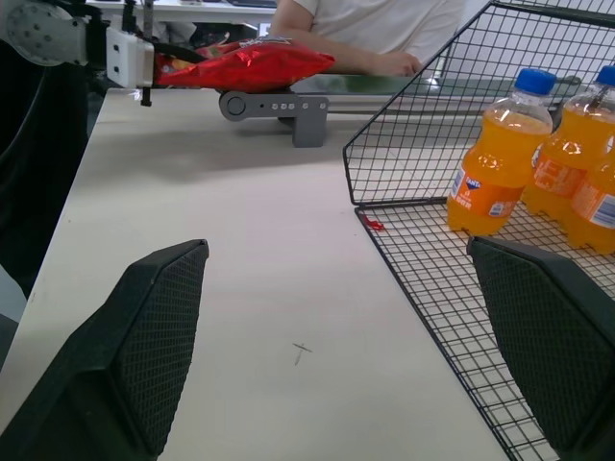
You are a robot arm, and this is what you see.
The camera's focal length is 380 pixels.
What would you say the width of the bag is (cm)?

roughly 6.0 cm

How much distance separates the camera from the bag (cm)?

roughly 44.5 cm

